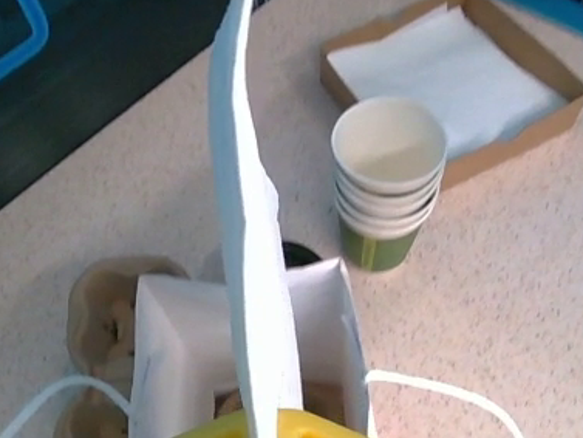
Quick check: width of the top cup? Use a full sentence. The span of the top cup from edge to edge is 8.6 centimetres.
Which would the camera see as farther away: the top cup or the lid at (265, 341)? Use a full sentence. Of the top cup and the lid at (265, 341), the more distant from the viewpoint is the top cup.
